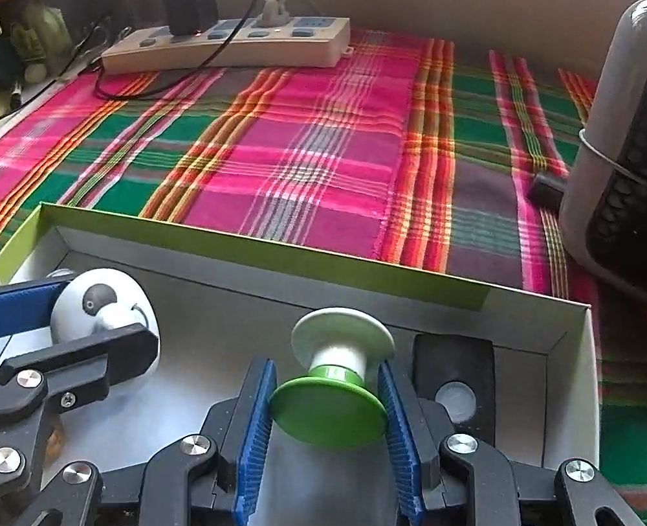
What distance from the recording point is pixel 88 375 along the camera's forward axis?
93mm

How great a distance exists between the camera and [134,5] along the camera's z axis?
437 mm

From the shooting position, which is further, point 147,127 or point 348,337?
point 147,127

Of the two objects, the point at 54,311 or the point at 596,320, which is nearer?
the point at 54,311

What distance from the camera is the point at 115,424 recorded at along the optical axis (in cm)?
12.5

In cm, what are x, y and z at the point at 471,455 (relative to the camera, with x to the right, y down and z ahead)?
(3.1, 4.0, 7.2)

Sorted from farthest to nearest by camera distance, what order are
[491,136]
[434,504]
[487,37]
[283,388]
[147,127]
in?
[487,37] → [147,127] → [491,136] → [283,388] → [434,504]

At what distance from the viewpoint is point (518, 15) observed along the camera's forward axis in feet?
1.05

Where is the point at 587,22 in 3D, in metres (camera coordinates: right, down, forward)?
(0.273, -0.250, 0.289)

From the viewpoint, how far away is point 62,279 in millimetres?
125

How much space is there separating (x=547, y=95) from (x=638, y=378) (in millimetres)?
251

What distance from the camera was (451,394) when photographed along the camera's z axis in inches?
4.28

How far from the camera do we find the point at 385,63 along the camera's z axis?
308 millimetres

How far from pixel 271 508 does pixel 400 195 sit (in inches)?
6.04

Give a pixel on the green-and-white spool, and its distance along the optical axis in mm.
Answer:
[334, 384], 96 mm

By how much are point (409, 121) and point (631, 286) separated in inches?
6.64

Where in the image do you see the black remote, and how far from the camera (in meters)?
[455,384], 0.110 meters

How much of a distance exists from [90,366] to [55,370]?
0.035 feet

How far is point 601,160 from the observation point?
12.2cm
